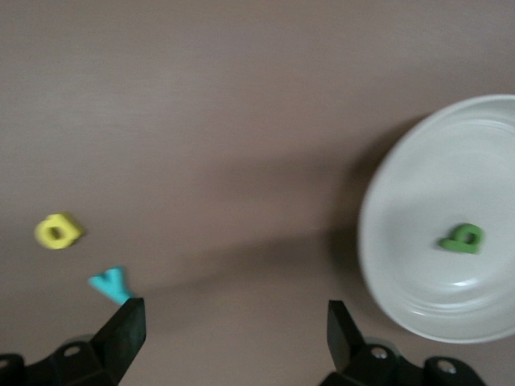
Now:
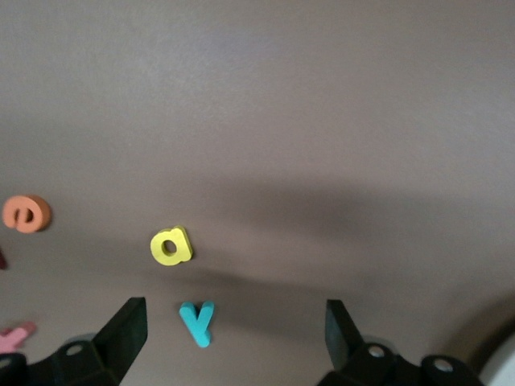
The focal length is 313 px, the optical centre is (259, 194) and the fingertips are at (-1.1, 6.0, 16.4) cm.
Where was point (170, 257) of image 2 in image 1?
[61, 240]
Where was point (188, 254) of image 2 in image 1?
[78, 233]
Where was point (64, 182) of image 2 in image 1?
out of view
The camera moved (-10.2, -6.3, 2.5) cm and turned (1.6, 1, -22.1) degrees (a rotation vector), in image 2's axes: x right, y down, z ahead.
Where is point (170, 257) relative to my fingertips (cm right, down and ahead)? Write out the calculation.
Same point in image 1: (61, 240)
Lens distortion: small
Without the rotation = (61, 240) rotated by (-1.6, -1, 22.1) degrees = (49, 169)
Shift in x = 49 - 170 = -121 px
Pixels from centre = 49 - 259 = -210 px
Depth = (focal length * move right - pixels from centre * move ahead) / shift = (313 * (-10.2) - (-210) * 2.5) / (-121) = (-3192.6 - (-525)) / (-121) = -2667.6 / (-121) = 22.0 cm
Right of the camera = (x - centre x) * depth / focal length = (170 - 259) * 22.0 / 313 = -6.3 cm
Down from the camera = (y - centre y) * depth / focal length = (257 - 194) * 22.0 / 313 = 4.4 cm
From the fingertips = (right, down, depth) - fingertips = (-6.3, 4.4, 22.0) - (-1.1, 6.0, 16.4) = (-5.2, -1.6, 5.6) cm
Is that point where the fingertips would close? no
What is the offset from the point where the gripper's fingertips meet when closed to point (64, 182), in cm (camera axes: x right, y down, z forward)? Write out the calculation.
Same point in image 1: out of view, so can't triangulate
Estimated depth ≈ 20.9 cm
Right of the camera ≈ -13.2 cm
Down from the camera ≈ -0.8 cm
From the fingertips = (right, down, depth) - fingertips = (-13.2, -0.8, 20.9) - (-1.1, 6.0, 16.4) = (-12.1, -6.8, 4.5) cm
Is that point where the fingertips would close? no
